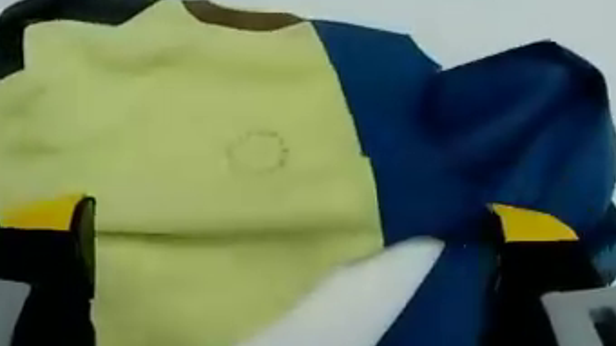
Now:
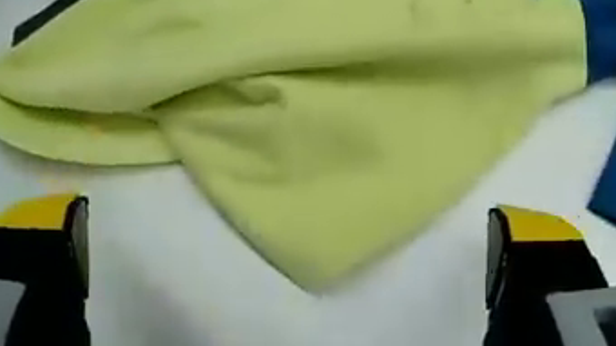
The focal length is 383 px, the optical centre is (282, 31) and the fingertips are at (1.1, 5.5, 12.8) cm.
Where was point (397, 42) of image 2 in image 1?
[194, 214]
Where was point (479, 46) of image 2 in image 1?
[265, 222]
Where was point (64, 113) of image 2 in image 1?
out of view
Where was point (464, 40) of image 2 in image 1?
[250, 218]
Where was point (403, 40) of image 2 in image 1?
[199, 212]
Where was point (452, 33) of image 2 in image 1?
[244, 209]
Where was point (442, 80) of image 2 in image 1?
[235, 244]
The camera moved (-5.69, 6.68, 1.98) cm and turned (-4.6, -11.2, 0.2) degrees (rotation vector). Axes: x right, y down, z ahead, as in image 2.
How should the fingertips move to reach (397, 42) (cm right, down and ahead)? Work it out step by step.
Match in image 1: (194, 214)
Lens distortion: too large to triangulate
Depth by eye ≈ 14.3 cm
Right of the camera = (x − centre x) × depth / focal length = (397 − 282) × 14.3 / 383 = 4.3 cm
Down from the camera = (y − centre y) × depth / focal length = (42 − 31) × 14.3 / 383 = 0.4 cm
Offset = (right, down, depth) − fingertips = (4.3, 0.4, 14.3) − (1.1, 5.5, 12.8) = (3.2, -5.1, 1.5) cm
Would the fingertips close on that exact spot? no
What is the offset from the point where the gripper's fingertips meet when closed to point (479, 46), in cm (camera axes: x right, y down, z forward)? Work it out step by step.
Match in image 1: (265, 222)
Lens distortion: too large to triangulate
Depth by eye ≈ 14.1 cm
Right of the camera ≈ 8.0 cm
Down from the camera ≈ 0.6 cm
Offset = (right, down, depth) − fingertips = (8.0, 0.6, 14.1) − (1.1, 5.5, 12.8) = (6.9, -4.9, 1.3) cm
Would the fingertips close on that exact spot? no
